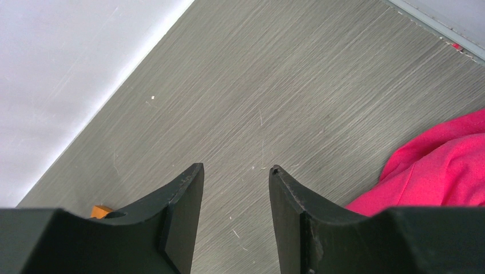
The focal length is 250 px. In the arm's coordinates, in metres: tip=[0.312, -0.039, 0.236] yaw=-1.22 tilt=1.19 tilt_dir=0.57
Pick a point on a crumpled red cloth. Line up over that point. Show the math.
Crumpled red cloth: pixel (440, 165)
Spot straight below the gripper: (315, 189)
Error right in the picture ~ 0.128 m
Error up in the picture ~ 0.013 m
Picture right, in the arm's axes = (cos(yaw), sin(yaw)) = (cos(-1.22), sin(-1.22)) = (0.344, -0.939)
Picture up, in the arm's axes = (-sin(yaw), cos(yaw)) = (0.939, 0.344)
Move = error right * picture right + error up * picture up = 0.128 * (0.344, -0.939) + 0.013 * (0.939, 0.344) = (0.056, -0.116) m
New position = tip + move = (0.312, -0.039) + (0.056, -0.116) = (0.368, -0.155) m
Length of the move = sqrt(0.056**2 + (-0.116)**2) = 0.129 m
Lined up already (within 0.02 m)? 0.129 >= 0.02, so no
